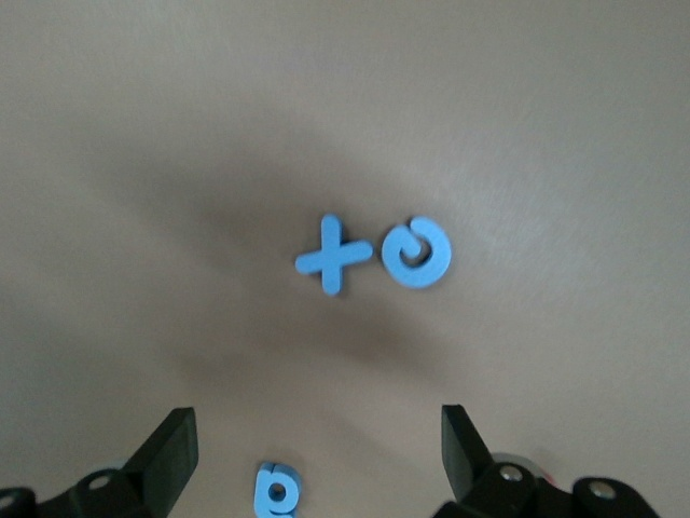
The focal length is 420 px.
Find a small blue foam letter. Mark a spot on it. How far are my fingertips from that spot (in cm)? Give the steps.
Where the fingertips would meet: pixel (319, 412), depth ~ 16.4 cm
Small blue foam letter: pixel (278, 482), depth ~ 22.6 cm
Ahead = object depth - fingertip depth = 22.6 - 16.4 = 6.2 cm
Right of the fingertips ~ -2.7 cm
Down from the fingertips ~ 6.1 cm
Straight-line distance = sqrt(ahead**2 + right**2 + down**2) = sqrt(6.2**2 + (-2.7)**2 + 6.1**2) = 9.1 cm
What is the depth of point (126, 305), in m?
0.222
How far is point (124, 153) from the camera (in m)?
0.211
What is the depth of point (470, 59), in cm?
19.0
